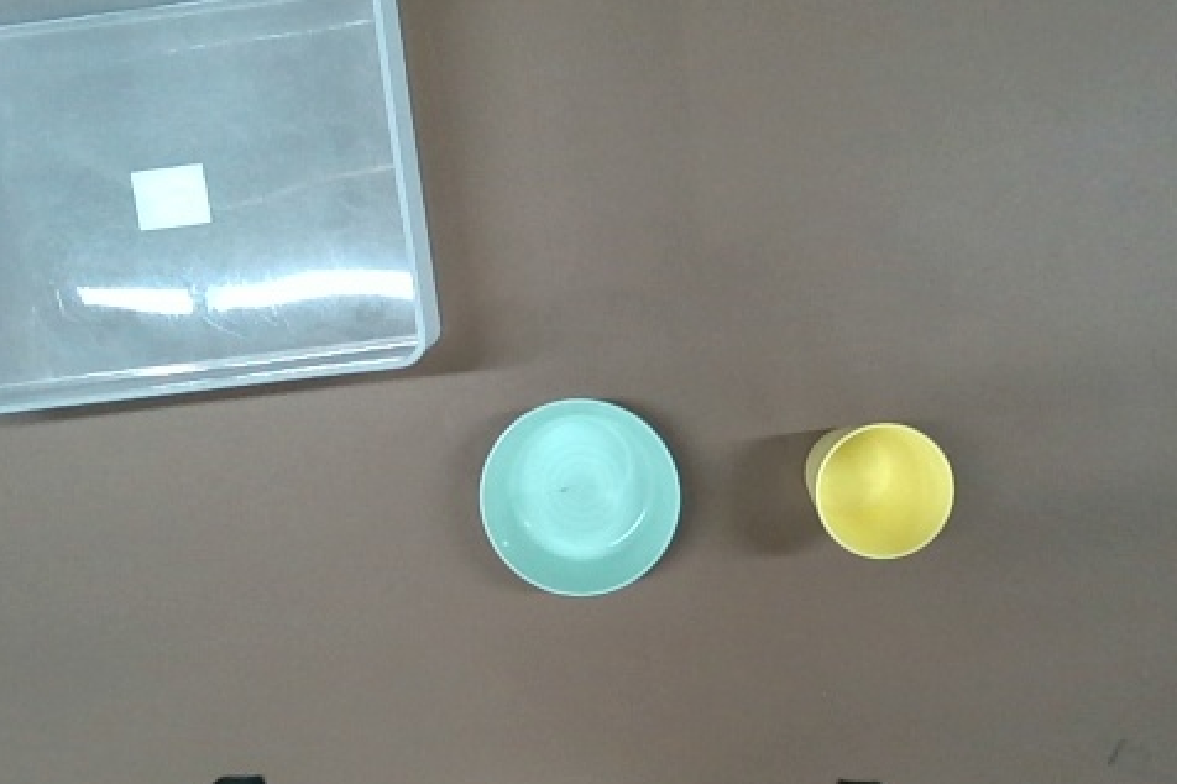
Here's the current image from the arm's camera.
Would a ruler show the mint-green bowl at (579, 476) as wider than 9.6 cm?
yes
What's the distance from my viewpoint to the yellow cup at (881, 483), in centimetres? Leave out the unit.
58.0
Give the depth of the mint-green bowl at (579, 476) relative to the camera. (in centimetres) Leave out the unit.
60.9
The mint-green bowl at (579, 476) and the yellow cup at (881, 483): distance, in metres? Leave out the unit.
0.186
